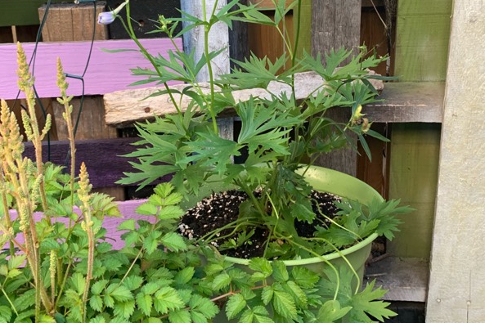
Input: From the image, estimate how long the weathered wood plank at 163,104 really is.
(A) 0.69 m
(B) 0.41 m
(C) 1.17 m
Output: (B) 0.41 m
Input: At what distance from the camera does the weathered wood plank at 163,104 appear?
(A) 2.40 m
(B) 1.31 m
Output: (B) 1.31 m
